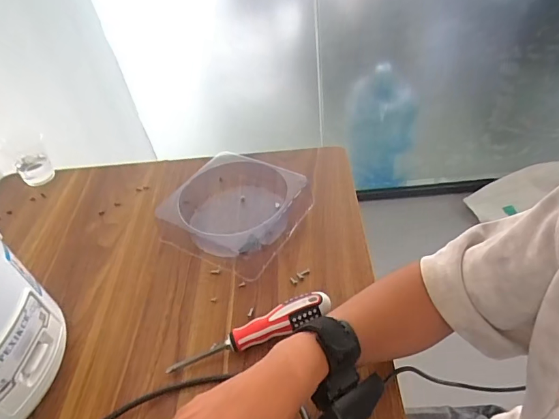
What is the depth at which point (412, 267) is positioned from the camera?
0.413 m

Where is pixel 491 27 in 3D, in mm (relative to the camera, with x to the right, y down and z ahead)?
(634, -544, 1178)

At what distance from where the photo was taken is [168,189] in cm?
69.7

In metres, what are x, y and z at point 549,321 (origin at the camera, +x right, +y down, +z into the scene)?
(0.208, 0.086, 0.300)

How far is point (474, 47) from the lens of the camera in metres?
1.237

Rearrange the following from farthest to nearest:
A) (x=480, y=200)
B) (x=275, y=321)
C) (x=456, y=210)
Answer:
(x=456, y=210)
(x=480, y=200)
(x=275, y=321)

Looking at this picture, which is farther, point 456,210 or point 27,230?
point 456,210

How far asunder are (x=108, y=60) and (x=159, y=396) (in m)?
1.260

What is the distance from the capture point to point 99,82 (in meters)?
1.325

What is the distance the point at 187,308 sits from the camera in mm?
508

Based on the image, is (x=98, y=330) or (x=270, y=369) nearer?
(x=270, y=369)

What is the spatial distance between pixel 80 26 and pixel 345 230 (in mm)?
1039

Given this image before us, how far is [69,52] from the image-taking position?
1.157 m

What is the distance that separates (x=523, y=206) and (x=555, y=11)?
70.3cm

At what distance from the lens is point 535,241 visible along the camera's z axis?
304 millimetres

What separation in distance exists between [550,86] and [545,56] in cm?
13.5

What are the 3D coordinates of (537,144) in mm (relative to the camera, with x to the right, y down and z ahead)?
(1019, -255, 1544)

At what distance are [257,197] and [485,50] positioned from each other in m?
1.027

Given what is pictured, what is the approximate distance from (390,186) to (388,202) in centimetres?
8.1

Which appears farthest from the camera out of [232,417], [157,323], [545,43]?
[545,43]

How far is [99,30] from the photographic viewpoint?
1340 mm

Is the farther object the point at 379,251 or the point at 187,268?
the point at 379,251

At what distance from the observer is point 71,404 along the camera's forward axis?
0.443m
